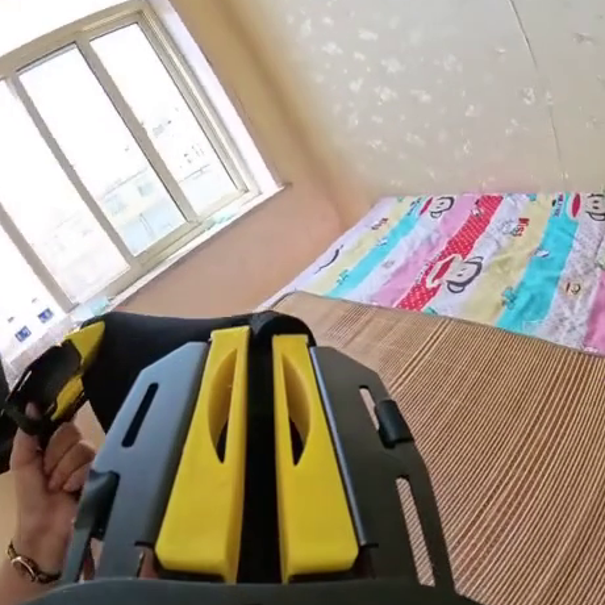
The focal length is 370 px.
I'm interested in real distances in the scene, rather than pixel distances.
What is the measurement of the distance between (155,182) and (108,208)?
0.287 meters

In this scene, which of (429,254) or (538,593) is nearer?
(538,593)

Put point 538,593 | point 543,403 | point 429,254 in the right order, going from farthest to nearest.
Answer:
point 429,254 → point 543,403 → point 538,593

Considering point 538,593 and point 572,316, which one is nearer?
point 538,593

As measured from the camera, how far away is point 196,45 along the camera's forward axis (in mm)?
1665

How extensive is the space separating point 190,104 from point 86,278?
1115mm

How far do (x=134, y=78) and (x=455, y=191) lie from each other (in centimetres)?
174.5

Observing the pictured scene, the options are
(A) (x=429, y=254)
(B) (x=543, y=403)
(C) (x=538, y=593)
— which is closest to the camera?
(C) (x=538, y=593)

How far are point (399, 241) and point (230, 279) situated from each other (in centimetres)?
86.9

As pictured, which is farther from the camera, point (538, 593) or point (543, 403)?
point (543, 403)

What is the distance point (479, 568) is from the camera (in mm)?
463

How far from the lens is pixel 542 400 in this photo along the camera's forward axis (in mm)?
660

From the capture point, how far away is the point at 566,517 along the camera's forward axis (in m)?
0.460

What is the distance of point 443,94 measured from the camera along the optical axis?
1324 mm

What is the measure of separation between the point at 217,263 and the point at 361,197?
862 millimetres

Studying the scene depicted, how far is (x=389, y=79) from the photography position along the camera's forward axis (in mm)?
1442

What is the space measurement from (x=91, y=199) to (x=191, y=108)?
29.92 inches

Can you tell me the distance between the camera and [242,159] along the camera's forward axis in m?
1.988

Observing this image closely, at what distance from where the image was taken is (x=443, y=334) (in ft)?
3.110

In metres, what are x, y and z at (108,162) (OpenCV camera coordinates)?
(-0.971, -0.744, 1.661)

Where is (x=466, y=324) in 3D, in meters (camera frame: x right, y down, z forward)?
(0.438, 0.050, 0.938)

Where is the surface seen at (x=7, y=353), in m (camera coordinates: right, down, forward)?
(-1.425, 0.215, 1.407)

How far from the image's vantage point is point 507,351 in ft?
2.637
